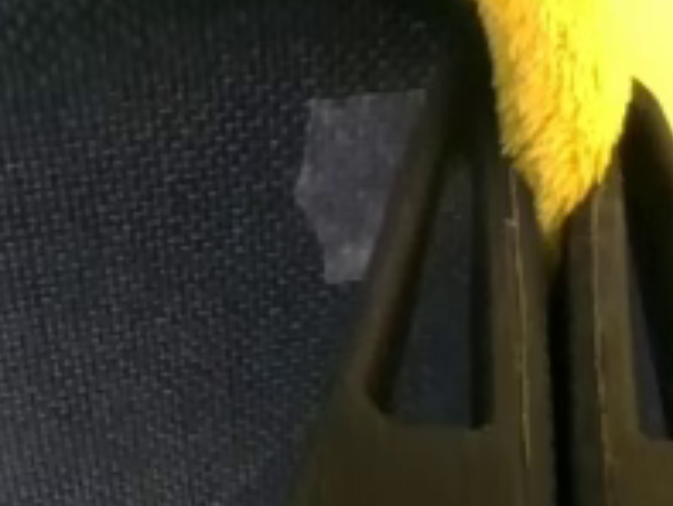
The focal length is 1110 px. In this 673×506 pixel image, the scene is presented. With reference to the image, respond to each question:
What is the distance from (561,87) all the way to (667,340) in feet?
0.076

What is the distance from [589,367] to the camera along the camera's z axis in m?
0.081

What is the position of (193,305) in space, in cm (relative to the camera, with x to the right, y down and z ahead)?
(-1.7, 0.6, 13.5)

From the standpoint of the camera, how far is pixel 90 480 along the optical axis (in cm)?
14.2

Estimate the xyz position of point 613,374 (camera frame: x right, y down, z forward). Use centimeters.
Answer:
(2.0, 0.9, 8.0)

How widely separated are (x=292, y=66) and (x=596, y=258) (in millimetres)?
48

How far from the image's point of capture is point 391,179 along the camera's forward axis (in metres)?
0.132

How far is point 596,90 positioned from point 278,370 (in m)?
0.064

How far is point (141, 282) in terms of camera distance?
5.16 inches

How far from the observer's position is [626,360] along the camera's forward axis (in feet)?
0.268

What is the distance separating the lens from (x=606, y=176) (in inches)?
3.74

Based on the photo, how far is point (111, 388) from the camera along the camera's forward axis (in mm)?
137

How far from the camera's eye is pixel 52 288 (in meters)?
0.129

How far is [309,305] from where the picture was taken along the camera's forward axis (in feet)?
0.456

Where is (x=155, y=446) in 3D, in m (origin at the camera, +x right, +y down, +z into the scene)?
(-0.023, 0.024, 0.142)

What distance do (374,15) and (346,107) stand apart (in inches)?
0.44

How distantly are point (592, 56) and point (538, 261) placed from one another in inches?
0.74
